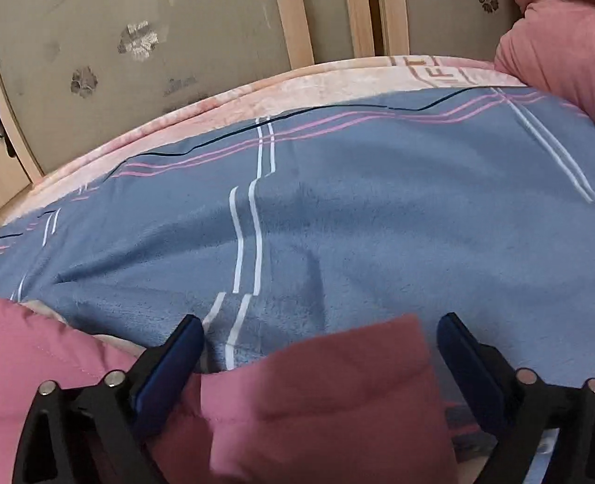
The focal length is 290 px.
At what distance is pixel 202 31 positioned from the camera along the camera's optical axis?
0.45m

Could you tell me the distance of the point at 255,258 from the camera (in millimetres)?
160

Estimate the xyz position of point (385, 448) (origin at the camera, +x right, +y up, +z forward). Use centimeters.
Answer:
(2.9, -7.2, 7.7)

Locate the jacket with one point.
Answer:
[24, 376]

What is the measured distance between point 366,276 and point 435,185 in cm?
9.4

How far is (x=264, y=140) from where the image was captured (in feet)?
0.88

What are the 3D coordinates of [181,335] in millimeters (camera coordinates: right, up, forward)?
(-45, -36, 100)

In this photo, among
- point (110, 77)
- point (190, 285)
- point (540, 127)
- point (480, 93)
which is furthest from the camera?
point (110, 77)

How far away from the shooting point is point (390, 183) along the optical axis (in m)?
0.19

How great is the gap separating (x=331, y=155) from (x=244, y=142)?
103 millimetres

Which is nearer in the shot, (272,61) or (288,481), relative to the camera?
(288,481)

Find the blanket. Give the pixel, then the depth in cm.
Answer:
(421, 212), 16.7 cm

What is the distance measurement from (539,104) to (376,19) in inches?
16.89

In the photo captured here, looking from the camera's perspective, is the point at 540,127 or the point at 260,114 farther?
the point at 260,114

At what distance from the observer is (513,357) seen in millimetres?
91

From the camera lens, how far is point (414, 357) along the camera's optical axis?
3.97 inches

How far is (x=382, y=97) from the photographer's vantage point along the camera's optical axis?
31.7 cm

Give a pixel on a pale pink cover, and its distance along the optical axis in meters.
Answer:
(327,81), 0.401 meters

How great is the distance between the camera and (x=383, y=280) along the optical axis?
0.450ft

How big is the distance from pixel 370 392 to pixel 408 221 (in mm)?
105
